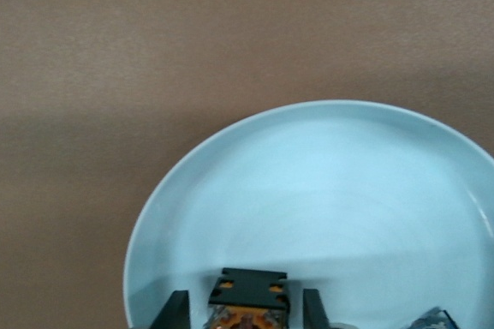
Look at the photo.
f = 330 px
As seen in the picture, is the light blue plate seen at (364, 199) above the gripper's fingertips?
Yes.
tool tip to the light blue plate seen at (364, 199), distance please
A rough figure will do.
It's 8cm.
